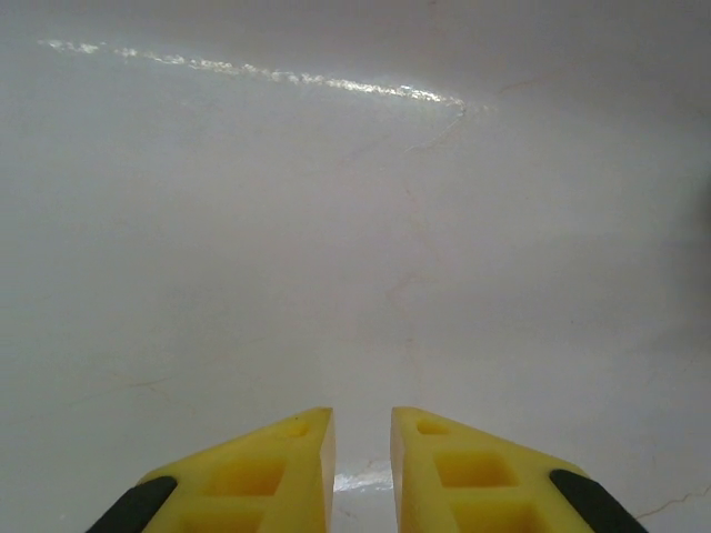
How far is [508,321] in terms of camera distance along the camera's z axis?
172 mm

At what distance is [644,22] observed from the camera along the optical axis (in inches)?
8.26

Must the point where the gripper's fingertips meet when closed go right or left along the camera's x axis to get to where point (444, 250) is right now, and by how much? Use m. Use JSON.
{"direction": "right", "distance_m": 0.032}

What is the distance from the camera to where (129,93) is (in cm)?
13.7

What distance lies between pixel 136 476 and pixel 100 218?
7.9cm

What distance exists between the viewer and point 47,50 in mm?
131

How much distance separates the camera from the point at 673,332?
0.20 m

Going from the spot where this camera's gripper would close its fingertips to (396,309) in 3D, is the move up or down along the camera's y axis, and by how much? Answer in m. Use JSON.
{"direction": "up", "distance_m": 0.019}

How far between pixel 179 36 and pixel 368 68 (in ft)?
0.22

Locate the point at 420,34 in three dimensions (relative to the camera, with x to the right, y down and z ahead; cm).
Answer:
(2.5, -9.1, 17.1)

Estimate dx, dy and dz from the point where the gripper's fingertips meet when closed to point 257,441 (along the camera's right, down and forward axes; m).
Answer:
(-0.019, -0.005, -0.018)

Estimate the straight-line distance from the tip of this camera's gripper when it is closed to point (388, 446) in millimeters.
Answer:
67

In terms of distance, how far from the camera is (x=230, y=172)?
14.5cm

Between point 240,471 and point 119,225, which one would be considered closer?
point 240,471

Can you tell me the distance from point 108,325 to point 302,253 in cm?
6.4

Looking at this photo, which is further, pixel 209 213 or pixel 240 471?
pixel 209 213

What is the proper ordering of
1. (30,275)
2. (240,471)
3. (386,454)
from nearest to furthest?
(240,471) → (30,275) → (386,454)

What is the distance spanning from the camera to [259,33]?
15.2 centimetres

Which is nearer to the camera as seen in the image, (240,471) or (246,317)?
(240,471)

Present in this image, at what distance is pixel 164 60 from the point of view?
14.1cm

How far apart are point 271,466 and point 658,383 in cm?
19.2

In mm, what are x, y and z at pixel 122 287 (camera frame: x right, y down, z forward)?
(-71, 6, 132)

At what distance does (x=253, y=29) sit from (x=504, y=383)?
6.30 inches

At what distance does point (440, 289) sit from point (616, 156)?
11.0 centimetres

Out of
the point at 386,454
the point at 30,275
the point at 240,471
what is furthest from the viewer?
the point at 386,454

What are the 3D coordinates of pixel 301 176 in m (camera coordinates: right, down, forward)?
(-0.019, -0.031, 0.152)

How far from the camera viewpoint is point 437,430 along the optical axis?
0.08m
